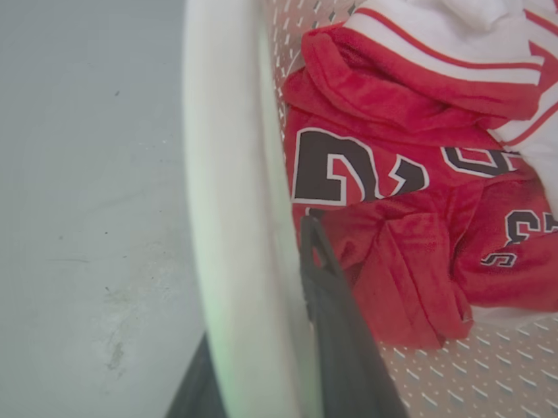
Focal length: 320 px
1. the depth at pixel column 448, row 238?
21.1 centimetres.
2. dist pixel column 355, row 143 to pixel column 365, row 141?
0.7 centimetres.
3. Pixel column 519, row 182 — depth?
19.8 centimetres.
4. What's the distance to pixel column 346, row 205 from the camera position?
22.1 centimetres.
